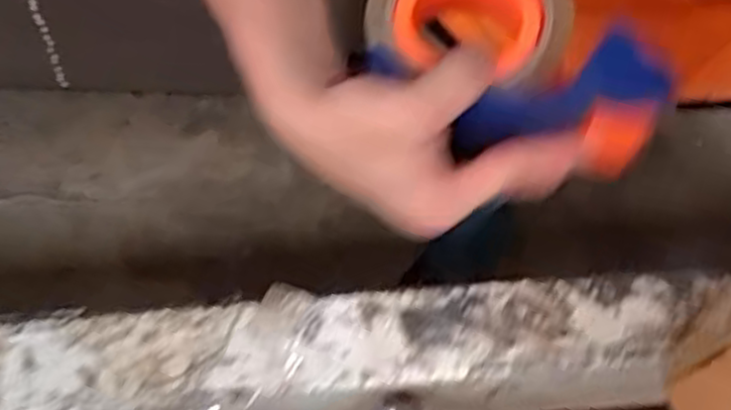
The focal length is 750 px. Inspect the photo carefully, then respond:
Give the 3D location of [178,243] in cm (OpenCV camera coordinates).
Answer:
(-31.9, 6.3, 126.8)

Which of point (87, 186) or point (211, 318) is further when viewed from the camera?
point (87, 186)

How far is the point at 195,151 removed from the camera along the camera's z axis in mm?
1371

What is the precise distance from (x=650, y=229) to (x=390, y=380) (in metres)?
1.046

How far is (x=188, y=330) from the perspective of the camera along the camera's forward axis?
37.3 cm

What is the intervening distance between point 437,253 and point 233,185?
1.273 ft

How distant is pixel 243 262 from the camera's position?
3.947ft

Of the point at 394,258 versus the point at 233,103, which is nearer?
the point at 394,258

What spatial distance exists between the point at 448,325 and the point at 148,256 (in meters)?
0.959

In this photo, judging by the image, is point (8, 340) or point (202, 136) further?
point (202, 136)

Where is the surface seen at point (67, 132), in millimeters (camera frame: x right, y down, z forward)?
(-547, -134, 1342)

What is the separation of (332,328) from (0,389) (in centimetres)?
15.9

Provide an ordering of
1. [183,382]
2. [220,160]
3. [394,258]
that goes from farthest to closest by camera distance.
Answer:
1. [220,160]
2. [394,258]
3. [183,382]

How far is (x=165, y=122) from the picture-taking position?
4.509 ft

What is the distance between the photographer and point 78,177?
132.8 centimetres

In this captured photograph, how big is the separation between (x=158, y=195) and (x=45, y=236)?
0.201 metres

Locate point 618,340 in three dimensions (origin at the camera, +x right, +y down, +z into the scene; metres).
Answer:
(0.125, 0.066, 0.390)

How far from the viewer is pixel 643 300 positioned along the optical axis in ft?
1.309

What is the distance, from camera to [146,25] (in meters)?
1.241

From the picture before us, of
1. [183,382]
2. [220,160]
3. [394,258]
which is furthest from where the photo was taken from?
[220,160]

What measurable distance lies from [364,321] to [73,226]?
1.033 metres

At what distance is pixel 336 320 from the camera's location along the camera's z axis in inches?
15.00

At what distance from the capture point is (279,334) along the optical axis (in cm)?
37.0
